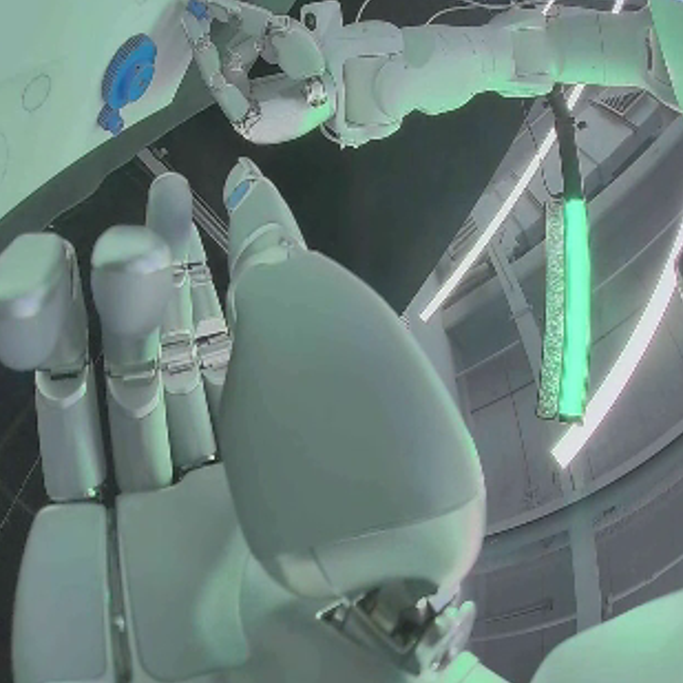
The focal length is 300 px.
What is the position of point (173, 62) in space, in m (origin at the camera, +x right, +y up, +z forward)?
(-0.189, 0.263, 0.248)

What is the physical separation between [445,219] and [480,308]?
194.1 cm

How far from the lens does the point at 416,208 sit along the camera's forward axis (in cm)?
115.6

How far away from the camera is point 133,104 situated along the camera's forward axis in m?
0.229

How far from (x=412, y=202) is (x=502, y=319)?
205.9 cm

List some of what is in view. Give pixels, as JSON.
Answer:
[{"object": "bright green light bar", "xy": [558, 306]}]

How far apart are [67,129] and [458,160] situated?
1.251 metres

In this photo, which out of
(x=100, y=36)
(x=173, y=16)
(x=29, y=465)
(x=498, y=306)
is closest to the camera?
(x=100, y=36)

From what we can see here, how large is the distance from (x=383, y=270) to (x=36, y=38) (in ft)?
4.125

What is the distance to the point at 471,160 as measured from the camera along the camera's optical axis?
1.094 metres

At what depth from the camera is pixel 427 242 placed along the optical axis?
1237mm

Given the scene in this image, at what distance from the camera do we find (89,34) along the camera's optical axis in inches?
4.05

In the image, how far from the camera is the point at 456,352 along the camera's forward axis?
2.912 m

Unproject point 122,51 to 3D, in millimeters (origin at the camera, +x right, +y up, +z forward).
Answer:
(-167, 184, 145)

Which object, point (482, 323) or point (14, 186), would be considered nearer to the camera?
point (14, 186)

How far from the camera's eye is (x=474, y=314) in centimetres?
294.9

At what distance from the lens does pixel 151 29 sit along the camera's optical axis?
0.164m

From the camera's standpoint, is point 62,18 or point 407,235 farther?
point 407,235
